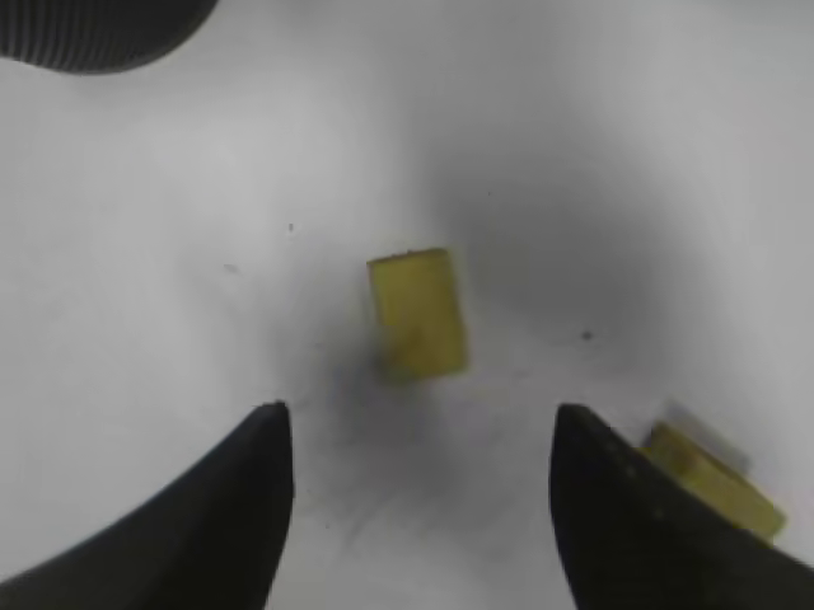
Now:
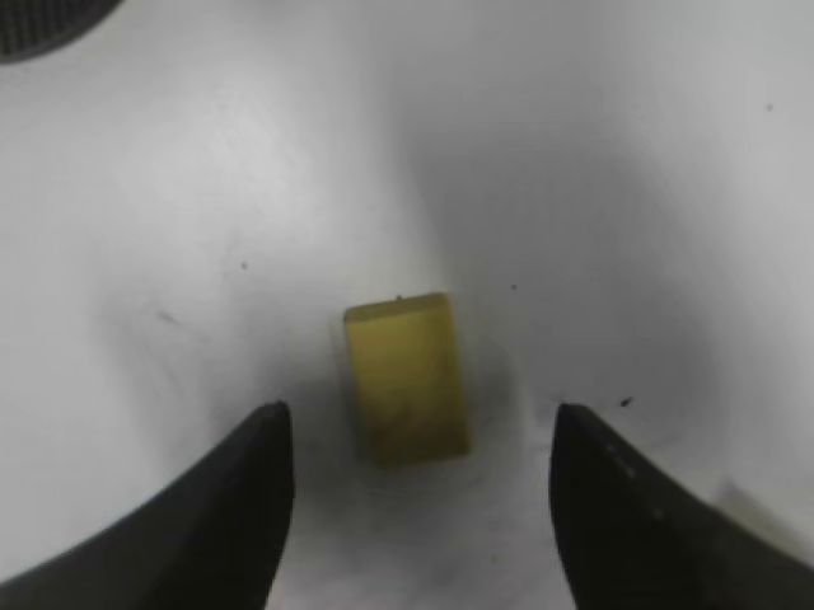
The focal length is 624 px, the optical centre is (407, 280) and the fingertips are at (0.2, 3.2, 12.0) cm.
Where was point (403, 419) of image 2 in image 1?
[413, 345]
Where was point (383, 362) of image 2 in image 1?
[399, 299]
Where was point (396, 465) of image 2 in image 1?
[408, 380]
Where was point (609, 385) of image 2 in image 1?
[575, 321]
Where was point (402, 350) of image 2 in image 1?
[413, 289]
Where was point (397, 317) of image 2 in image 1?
[409, 263]
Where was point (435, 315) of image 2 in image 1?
[439, 265]
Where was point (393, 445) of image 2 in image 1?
[405, 366]
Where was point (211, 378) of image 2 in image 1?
[265, 316]
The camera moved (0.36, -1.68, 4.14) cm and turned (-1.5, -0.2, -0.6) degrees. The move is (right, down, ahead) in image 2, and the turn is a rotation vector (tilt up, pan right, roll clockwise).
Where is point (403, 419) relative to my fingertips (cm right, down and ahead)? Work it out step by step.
Match in image 1: (413, 345)
Lens distortion: small
Without the rotation = (413, 345) rotated by (1.5, 0.2, 0.6) degrees = (415, 329)
Parallax in y = 329 − 419 = -90 px
Pixels from centre = 329 − 280 = 49 px
Depth = (focal length × move down − pixels from centre × move ahead) / parallax = (624 × (-1.68) − 49 × 4.14) / (-90) = (-1048.32 − 202.86) / (-90) = -1251.18 / (-90) = 13.9 cm
Right of the camera = (x − centre x) × depth / focal length = (403 − 407) × 13.9 / 624 = -0.1 cm
Down from the camera = (y − centre y) × depth / focal length = (419 − 280) × 13.9 / 624 = 3.1 cm
From the fingertips = (right, down, depth) − fingertips = (-0.1, 3.1, 13.9) − (0.2, 3.2, 12.0) = (-0.3, -0.1, 1.9) cm
Between the fingers? no
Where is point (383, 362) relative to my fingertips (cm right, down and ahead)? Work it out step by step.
Match in image 1: (399, 299)
Lens distortion: small
Without the rotation = (399, 299) rotated by (1.5, 0.2, 0.6) degrees = (401, 283)
Parallax in y = 283 − 362 = -79 px
Pixels from centre = 283 − 280 = 3 px
Depth = (focal length × move down − pixels from centre × move ahead) / parallax = (624 × (-1.68) − 3 × 4.14) / (-79) = (-1048.32 − 12.42) / (-79) = -1060.74 / (-79) = 13.4 cm
Right of the camera = (x − centre x) × depth / focal length = (383 − 407) × 13.4 / 624 = -0.5 cm
Down from the camera = (y − centre y) × depth / focal length = (362 − 280) × 13.4 / 624 = 1.8 cm
From the fingertips = (right, down, depth) − fingertips = (-0.5, 1.8, 13.4) − (0.2, 3.2, 12.0) = (-0.7, -1.4, 1.4) cm
Between the fingers? no
